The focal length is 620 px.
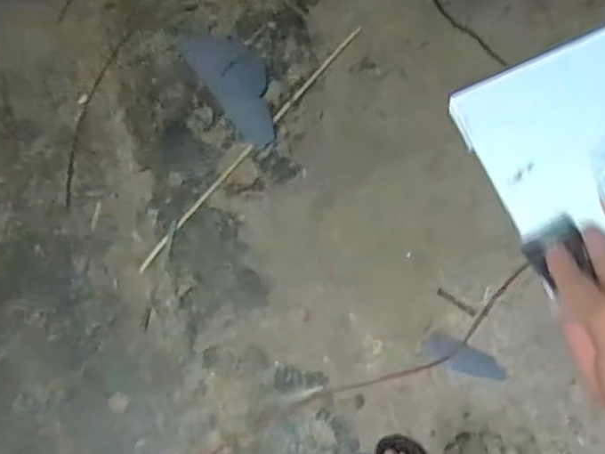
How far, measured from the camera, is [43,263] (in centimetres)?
141.9

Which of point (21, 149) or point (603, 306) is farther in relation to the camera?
point (21, 149)

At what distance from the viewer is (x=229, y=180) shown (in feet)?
4.656

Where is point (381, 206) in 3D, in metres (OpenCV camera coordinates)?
(0.178, -0.047, 1.385)

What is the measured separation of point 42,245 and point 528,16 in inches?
51.32

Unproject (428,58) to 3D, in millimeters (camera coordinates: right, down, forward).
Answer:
(296, -397, 1439)

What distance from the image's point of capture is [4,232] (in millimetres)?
1447

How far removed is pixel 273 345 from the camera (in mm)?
1308

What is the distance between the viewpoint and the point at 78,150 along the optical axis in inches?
58.86

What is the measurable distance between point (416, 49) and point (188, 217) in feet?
2.177

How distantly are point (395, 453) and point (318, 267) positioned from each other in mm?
411

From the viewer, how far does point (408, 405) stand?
49.94 inches

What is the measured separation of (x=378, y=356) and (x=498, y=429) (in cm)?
27.8

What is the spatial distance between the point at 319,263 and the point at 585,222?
93.2cm

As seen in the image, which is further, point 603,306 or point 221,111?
point 221,111

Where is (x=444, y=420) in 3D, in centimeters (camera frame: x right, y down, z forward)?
(29.0, 39.5, 124.7)

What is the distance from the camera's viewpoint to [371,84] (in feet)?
4.766

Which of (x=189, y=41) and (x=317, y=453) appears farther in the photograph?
(x=189, y=41)

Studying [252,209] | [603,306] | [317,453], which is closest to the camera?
[603,306]

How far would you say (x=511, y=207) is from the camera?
455 mm

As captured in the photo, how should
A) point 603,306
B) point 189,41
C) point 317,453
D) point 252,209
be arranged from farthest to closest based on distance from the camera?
point 189,41, point 252,209, point 317,453, point 603,306

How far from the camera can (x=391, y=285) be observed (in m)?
1.342

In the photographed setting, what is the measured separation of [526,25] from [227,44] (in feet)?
2.475
